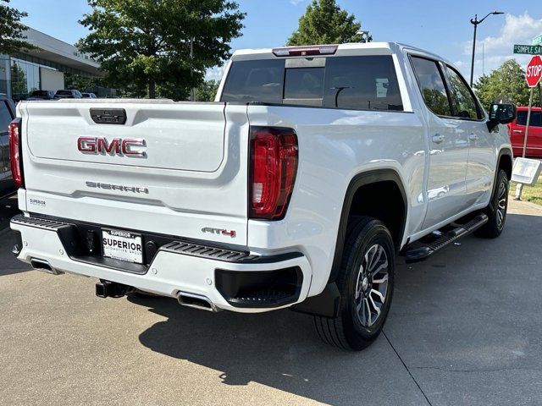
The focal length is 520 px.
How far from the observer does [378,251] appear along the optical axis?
3.57m

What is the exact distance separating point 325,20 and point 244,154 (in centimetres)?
3530

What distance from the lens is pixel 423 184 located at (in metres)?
4.08

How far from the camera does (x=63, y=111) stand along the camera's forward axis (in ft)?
10.2

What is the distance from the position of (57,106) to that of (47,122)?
15 centimetres

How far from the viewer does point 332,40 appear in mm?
34750

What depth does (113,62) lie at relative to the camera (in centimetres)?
2675

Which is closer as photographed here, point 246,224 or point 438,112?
point 246,224

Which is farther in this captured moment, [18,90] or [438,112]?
[18,90]

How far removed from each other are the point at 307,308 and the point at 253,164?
1.00m

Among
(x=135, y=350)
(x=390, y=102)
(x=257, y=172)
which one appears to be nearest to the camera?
(x=257, y=172)

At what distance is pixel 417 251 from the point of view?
13.4ft

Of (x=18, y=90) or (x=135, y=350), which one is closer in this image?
(x=135, y=350)

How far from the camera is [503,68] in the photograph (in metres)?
48.1

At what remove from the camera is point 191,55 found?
26.5m

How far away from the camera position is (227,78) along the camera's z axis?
501cm

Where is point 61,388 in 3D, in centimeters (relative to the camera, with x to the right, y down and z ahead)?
(-122, 108, 300)

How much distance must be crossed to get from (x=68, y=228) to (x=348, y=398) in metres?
1.95

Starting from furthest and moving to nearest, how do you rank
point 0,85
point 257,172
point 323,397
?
1. point 0,85
2. point 323,397
3. point 257,172

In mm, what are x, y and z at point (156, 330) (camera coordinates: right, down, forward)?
(-851, 945, 3824)

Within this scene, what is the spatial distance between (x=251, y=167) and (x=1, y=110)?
609cm

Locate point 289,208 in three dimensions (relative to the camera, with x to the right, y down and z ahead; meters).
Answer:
(0.09, 0.03, 2.59)

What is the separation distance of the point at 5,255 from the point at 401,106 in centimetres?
457
